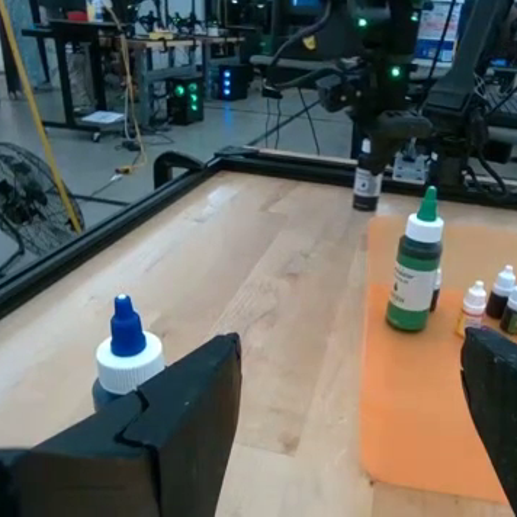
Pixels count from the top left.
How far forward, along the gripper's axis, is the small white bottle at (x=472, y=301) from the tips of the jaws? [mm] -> 248mm in the pointing direction.
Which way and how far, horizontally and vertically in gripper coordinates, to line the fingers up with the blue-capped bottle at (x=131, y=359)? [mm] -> It's 82mm left and 49mm down.
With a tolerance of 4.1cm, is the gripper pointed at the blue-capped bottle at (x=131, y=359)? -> No.
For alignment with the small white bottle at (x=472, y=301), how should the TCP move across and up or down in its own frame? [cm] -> The gripper should go 12.4cm right and 10.4cm down.
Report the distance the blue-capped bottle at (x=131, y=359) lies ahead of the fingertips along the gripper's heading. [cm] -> 7.1cm ahead.
